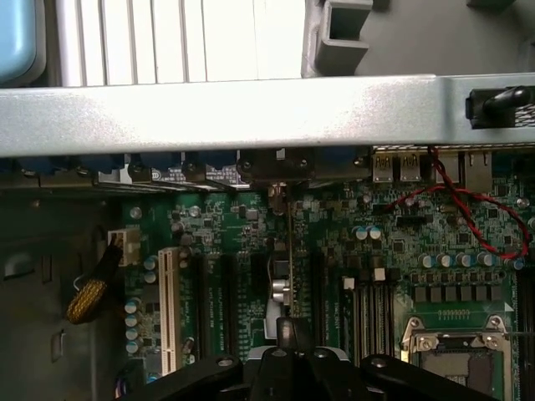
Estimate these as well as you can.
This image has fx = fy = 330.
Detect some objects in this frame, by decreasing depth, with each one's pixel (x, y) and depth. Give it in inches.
1. gray plastic part: [445, 38], 9.4 in
2. black memory slot: [203, 348], 9.1 in
3. black memory slot: [229, 271], 9.1 in
4. black memory slot: [342, 295], 9.0 in
5. green motherboard: [412, 283], 9.0 in
6. black memory slot: [318, 266], 9.0 in
7. black memory slot: [389, 290], 8.9 in
8. metal CPU socket: [481, 361], 8.9 in
9. white PCI slot: [169, 269], 8.6 in
10. gray plastic part: [333, 46], 8.1 in
11. black yellow cable bundle: [81, 310], 6.5 in

